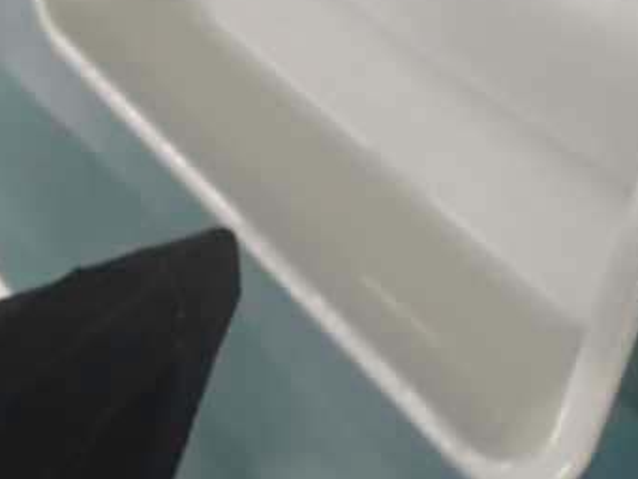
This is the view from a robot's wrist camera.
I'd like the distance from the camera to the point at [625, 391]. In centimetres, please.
29.5 cm
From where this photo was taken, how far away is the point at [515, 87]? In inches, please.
11.8 in
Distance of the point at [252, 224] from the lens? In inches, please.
13.8 in
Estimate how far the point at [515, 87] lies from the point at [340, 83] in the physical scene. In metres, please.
0.074 m
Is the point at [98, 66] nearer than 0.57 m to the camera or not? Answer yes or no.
Yes
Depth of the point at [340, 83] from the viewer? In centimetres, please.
35.9 cm
